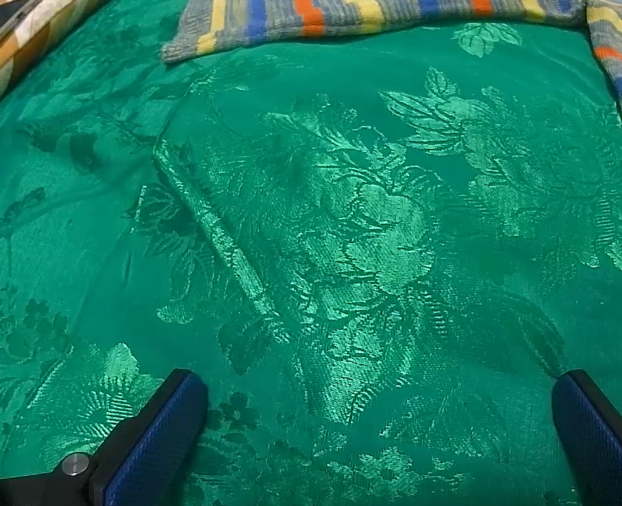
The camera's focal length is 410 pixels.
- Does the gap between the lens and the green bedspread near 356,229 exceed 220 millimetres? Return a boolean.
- False
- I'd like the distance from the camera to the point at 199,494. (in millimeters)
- 81 millimetres.
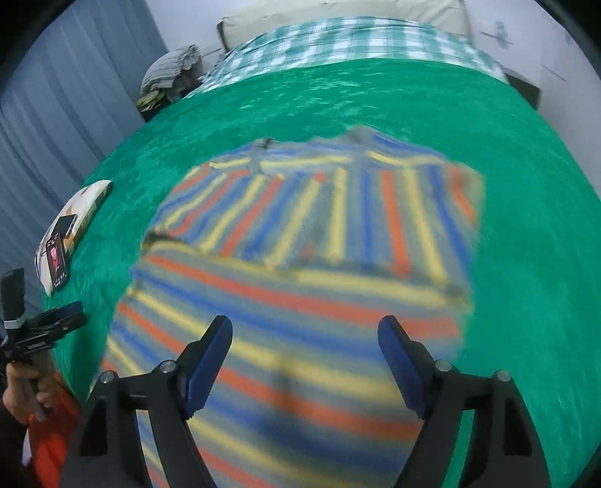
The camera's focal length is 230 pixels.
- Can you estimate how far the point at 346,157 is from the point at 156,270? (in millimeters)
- 266 millimetres.
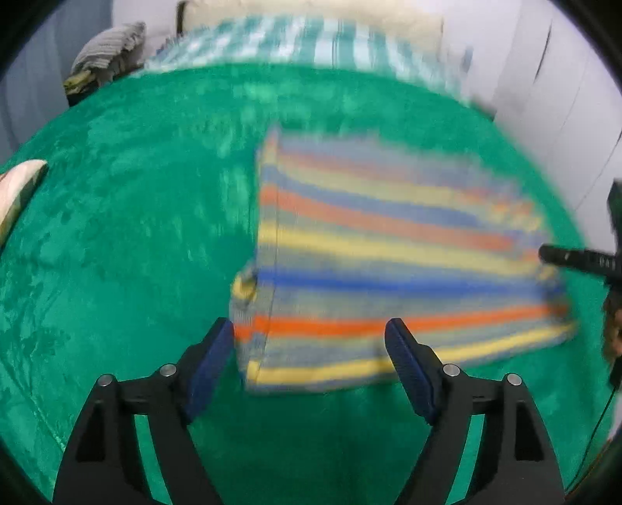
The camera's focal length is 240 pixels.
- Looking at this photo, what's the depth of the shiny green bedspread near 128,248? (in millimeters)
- 149 millimetres.
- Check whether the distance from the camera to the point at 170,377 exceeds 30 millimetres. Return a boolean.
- True
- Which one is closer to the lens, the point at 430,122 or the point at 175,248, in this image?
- The point at 175,248.
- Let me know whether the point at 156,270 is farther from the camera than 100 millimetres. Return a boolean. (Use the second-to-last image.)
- True
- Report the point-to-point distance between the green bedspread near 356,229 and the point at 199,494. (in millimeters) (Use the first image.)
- 80 millimetres.
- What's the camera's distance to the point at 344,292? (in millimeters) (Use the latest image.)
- 144 millimetres.
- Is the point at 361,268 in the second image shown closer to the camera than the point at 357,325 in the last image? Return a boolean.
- False
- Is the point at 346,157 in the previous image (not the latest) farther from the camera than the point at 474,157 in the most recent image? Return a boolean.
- False
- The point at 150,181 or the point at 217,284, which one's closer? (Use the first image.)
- The point at 217,284.
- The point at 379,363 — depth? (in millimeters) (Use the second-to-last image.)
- 148 millimetres.
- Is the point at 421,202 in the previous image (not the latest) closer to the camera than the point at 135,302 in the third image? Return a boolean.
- False
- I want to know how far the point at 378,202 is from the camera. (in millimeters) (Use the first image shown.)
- 116 millimetres.
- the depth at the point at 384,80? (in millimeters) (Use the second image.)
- 425 millimetres.
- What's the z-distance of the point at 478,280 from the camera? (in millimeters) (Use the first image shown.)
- 99 millimetres.
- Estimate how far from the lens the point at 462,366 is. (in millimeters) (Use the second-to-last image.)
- 129 millimetres.
